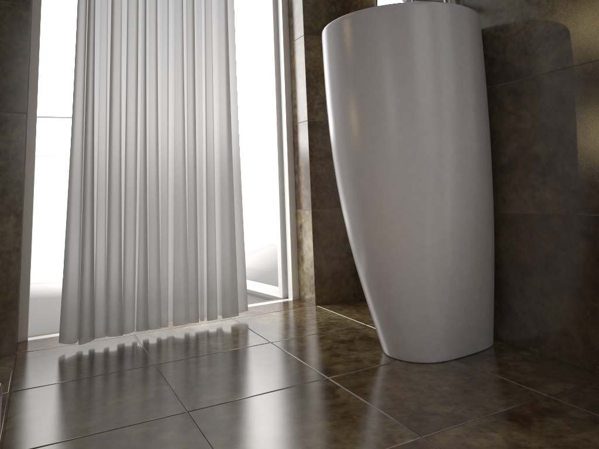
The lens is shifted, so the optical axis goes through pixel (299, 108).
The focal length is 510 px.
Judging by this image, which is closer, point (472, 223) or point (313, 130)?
point (472, 223)

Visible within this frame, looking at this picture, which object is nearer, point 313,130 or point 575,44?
point 575,44

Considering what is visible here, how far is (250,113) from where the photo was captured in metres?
2.41

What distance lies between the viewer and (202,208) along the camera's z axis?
5.75 feet

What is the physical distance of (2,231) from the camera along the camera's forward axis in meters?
1.51

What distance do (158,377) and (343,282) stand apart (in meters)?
0.92

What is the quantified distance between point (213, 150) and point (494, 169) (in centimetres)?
93

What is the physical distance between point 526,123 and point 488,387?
0.65 metres

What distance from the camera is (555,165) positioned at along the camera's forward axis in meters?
1.27

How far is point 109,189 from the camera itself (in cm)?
161

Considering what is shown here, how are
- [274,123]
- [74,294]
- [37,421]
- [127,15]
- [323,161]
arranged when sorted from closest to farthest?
[37,421], [74,294], [127,15], [323,161], [274,123]

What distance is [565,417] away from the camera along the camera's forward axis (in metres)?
0.95

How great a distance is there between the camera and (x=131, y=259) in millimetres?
1608

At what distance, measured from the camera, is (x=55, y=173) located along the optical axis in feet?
12.5

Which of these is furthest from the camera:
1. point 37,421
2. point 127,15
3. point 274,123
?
point 274,123

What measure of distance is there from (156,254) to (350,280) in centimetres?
80

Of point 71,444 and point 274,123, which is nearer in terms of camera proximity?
point 71,444

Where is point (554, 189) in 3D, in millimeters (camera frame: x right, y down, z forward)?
(642, 205, 1270)

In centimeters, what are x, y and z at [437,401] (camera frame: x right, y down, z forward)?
(28, 60, 104)

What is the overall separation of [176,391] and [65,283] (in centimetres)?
57

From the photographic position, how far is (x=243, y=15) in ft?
8.25

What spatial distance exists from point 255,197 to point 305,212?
37cm

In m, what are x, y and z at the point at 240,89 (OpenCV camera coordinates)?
(-0.29, -0.09, 2.50)
